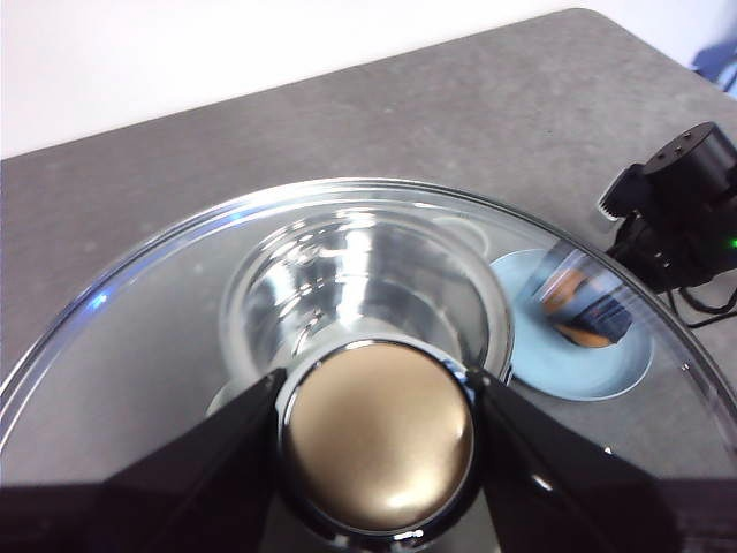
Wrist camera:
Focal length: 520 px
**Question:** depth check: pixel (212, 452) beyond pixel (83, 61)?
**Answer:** No.

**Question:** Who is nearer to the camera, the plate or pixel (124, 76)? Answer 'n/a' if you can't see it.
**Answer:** The plate.

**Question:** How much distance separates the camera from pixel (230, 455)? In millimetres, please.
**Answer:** Roughly 93 mm.

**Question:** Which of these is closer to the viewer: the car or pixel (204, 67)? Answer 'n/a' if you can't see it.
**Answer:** n/a

